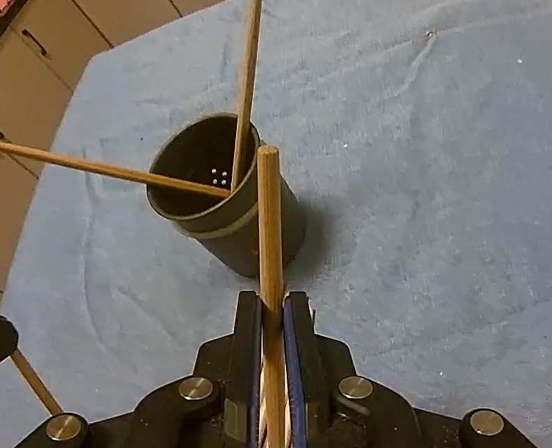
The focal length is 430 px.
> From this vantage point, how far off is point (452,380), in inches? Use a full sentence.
From the lens, point (452,380) is about 9.2 in away.
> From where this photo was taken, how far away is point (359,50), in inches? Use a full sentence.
Measured from the camera, point (359,50) is 15.7 in away.
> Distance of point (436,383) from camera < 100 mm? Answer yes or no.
no
